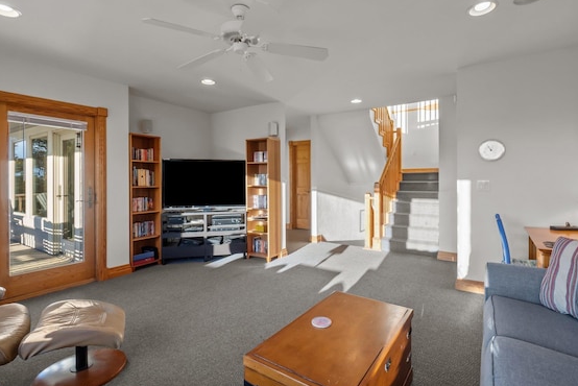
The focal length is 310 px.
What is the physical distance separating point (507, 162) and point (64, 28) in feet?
14.4

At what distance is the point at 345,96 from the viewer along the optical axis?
4.73m

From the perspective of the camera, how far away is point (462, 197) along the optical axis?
3.48 metres

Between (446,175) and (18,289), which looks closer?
(18,289)

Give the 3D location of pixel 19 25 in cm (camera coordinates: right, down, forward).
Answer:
(-223, -139, 261)

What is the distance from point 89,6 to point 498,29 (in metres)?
3.28

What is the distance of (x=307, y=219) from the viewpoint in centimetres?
745

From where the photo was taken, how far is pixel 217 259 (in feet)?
16.3

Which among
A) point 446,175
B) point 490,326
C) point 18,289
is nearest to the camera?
point 490,326

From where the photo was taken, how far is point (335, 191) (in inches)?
257

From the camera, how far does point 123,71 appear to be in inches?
144

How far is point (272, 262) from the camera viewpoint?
4.74 metres

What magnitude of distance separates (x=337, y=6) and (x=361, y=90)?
88.9 inches

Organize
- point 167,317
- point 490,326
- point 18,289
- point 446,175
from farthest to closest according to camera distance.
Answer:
1. point 446,175
2. point 18,289
3. point 167,317
4. point 490,326

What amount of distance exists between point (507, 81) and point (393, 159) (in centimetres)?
280

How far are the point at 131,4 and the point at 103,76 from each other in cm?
194

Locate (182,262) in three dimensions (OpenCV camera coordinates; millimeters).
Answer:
(-1628, 1057, 4815)

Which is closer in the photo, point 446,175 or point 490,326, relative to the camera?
point 490,326

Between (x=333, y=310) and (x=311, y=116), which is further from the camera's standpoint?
(x=311, y=116)

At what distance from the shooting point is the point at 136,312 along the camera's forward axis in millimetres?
2995

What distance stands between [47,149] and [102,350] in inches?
101

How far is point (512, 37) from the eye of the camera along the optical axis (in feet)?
8.84

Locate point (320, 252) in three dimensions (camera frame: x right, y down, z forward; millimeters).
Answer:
(536, 994, 5167)
